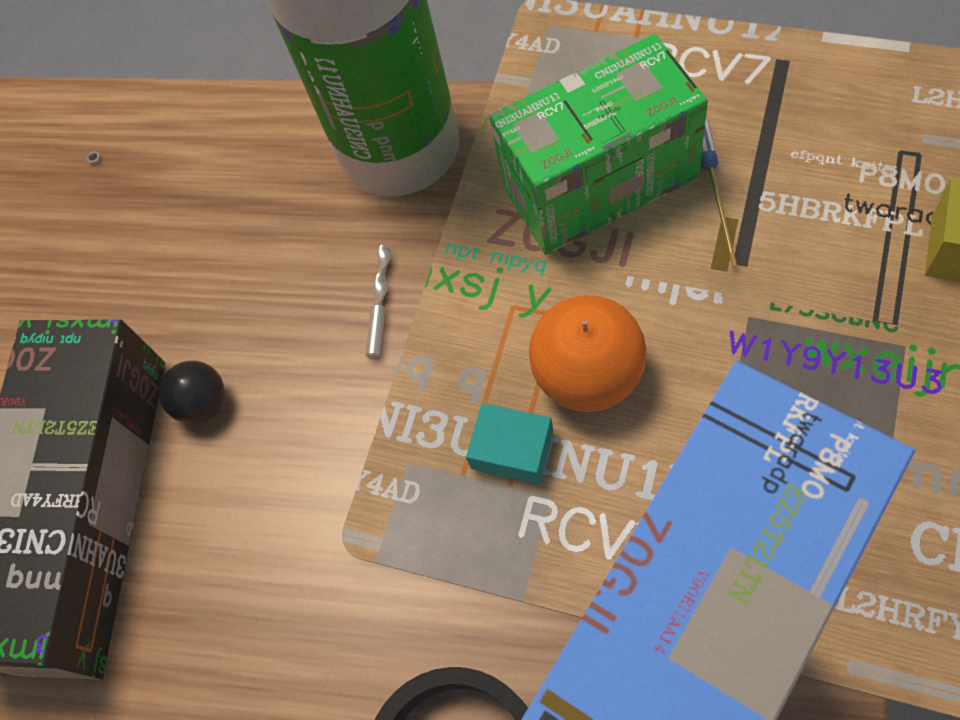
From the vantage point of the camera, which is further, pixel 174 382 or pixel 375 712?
pixel 174 382

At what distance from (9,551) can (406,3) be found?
0.37 metres

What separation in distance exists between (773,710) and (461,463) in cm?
36.0

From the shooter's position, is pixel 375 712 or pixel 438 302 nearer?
pixel 375 712

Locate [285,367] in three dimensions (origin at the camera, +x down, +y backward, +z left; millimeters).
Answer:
(5, -652, 126)

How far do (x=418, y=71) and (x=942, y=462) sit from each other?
379 millimetres

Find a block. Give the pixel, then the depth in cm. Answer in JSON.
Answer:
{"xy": [510, 443], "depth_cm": 58.4}

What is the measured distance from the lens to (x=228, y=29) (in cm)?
184.1

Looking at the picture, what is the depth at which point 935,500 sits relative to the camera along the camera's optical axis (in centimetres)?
56.1

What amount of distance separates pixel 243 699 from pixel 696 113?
0.43m

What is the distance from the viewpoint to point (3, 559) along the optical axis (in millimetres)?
552

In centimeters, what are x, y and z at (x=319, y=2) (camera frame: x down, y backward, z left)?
(-18.7, -52.8, 8.4)

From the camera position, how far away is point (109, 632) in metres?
0.59

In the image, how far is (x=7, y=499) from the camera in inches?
22.31

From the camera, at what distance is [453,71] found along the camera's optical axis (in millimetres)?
1733

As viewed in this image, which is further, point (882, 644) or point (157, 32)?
point (157, 32)

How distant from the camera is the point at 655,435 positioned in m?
0.60

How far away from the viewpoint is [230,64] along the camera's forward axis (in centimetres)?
180.6
